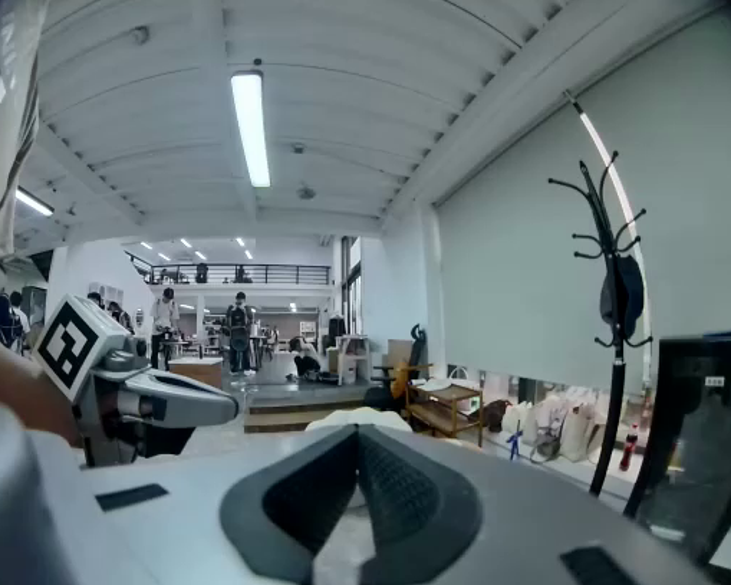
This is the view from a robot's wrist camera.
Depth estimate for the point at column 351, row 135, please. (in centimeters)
Around 188.1 cm
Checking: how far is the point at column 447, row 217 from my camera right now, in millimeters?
Around 2289 mm
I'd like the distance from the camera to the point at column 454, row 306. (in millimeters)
Around 2123 mm
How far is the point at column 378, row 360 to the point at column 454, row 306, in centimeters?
Around 161.2 cm
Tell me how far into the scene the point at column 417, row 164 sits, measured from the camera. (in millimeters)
Around 2298 mm
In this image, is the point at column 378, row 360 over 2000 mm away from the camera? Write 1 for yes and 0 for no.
1
